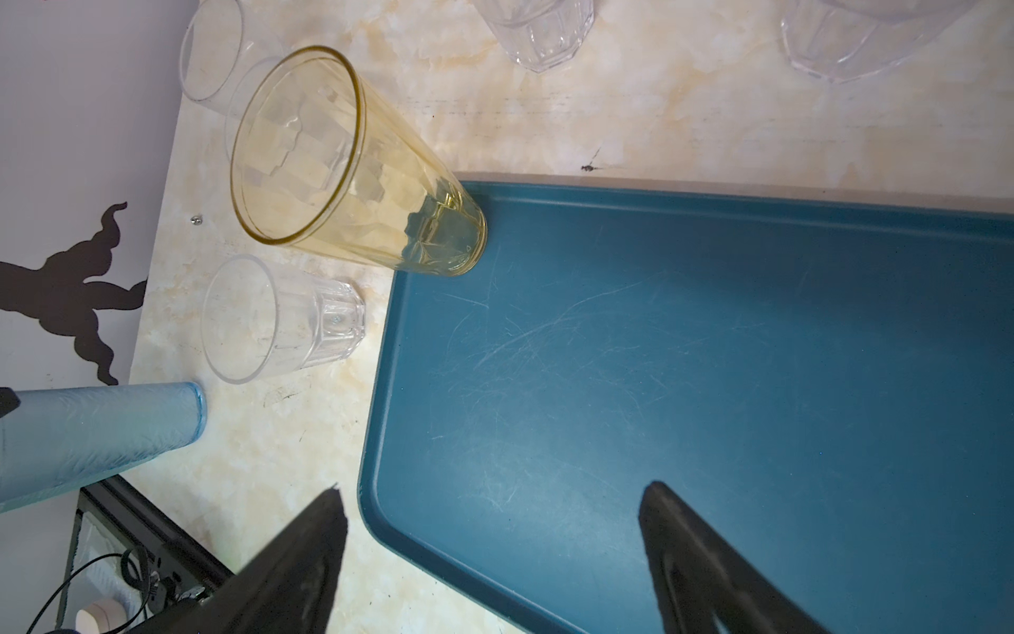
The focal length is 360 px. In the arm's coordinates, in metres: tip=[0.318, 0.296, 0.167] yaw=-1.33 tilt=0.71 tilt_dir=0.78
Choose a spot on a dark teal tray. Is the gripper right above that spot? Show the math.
Dark teal tray: at (766, 355)
Where the gripper would land: (589, 420)
Error right in the image: about 0.097 m
Error up in the image: about 0.040 m
Image right, in the arm's axes = (cos(yaw), sin(yaw)) = (cos(-1.33), sin(-1.33)) = (0.238, -0.971)
Image up, in the arm's axes = (-sin(yaw), cos(yaw)) = (0.971, 0.238)
Move = error right * image right + error up * image up = 0.097 * (0.238, -0.971) + 0.040 * (0.971, 0.238) = (0.062, -0.085) m
New position = tip + move = (0.318, 0.296) + (0.062, -0.085) = (0.380, 0.211) m
Distance to move = sqrt(0.062^2 + (-0.085)^2) = 0.105 m
Lined up (within 0.02 m)? 0.105 >= 0.02, so no
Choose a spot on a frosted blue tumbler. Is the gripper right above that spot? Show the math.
Frosted blue tumbler: at (75, 437)
Where the gripper would land: (589, 420)
Error right in the image: about -0.407 m
Error up in the image: about -0.031 m
Image right, in the arm's axes = (cos(yaw), sin(yaw)) = (cos(-1.33), sin(-1.33)) = (0.238, -0.971)
Image up, in the arm's axes = (-sin(yaw), cos(yaw)) = (0.971, 0.238)
Move = error right * image right + error up * image up = -0.407 * (0.238, -0.971) + (-0.031) * (0.971, 0.238) = (-0.127, 0.388) m
New position = tip + move = (0.318, 0.296) + (-0.127, 0.388) = (0.191, 0.684) m
Distance to move = sqrt((-0.127)^2 + 0.388^2) = 0.408 m
Lined up (within 0.02 m)? 0.408 >= 0.02, so no
